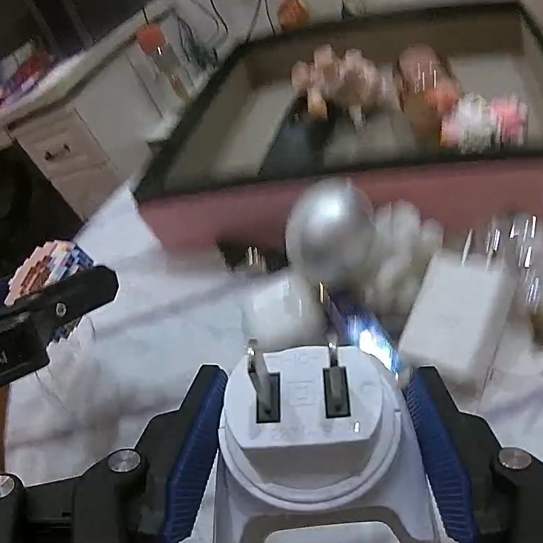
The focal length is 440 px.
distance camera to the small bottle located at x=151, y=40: 38 inches
